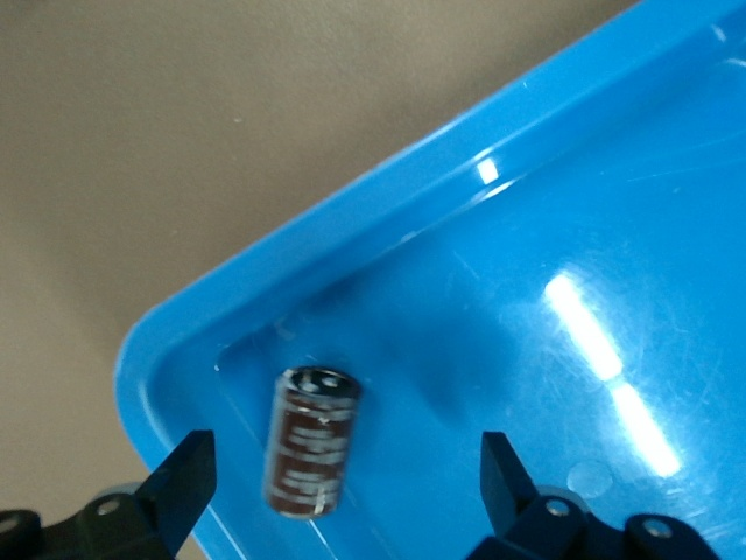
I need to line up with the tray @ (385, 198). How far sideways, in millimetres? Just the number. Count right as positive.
13
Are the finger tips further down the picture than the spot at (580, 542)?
no
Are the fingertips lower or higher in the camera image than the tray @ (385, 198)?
lower
